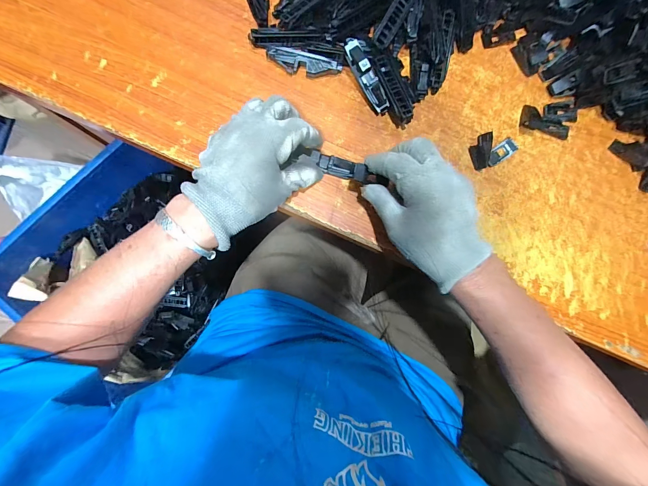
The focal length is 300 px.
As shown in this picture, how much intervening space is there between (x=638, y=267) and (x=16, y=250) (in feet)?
3.307

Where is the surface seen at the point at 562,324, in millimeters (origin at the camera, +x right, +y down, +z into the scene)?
(272, 92, 338)

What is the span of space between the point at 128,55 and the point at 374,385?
44.1 cm

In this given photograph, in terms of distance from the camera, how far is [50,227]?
62.3 cm

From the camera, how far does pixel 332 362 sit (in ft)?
1.062

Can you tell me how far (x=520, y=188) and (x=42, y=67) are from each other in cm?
53.9

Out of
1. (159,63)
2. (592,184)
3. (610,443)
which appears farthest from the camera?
(592,184)

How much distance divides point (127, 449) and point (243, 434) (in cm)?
6.8

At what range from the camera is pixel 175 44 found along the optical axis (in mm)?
325

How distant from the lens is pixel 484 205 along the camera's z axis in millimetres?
341

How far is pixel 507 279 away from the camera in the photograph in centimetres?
25.2

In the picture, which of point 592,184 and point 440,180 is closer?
point 440,180

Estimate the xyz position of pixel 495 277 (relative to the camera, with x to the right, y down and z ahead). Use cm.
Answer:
(14.5, 2.9, 25.0)

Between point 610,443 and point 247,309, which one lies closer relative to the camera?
point 610,443

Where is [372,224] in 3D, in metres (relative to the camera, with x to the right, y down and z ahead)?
(0.053, -0.020, 0.326)

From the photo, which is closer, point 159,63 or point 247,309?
point 159,63

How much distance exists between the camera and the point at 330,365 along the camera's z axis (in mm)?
315

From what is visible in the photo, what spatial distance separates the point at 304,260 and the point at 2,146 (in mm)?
1069

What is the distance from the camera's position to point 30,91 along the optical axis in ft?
0.999

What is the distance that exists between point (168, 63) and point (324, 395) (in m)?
0.376

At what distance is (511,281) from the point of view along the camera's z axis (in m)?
0.253

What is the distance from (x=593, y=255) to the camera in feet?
1.140

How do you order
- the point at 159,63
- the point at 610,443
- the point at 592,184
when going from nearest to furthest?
1. the point at 610,443
2. the point at 159,63
3. the point at 592,184
